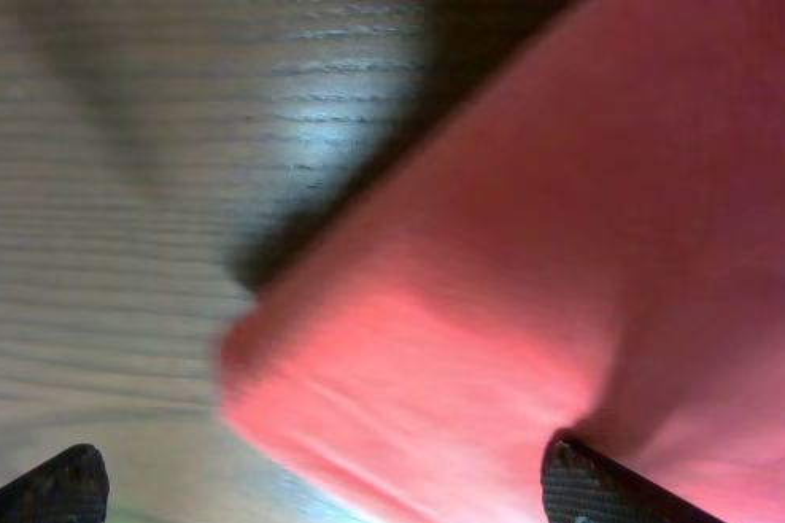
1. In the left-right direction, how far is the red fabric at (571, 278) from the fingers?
My estimate is 5.3 cm to the right.
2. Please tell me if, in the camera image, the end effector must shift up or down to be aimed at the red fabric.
The answer is up.
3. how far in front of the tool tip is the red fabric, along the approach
About 2.8 cm, forward only.
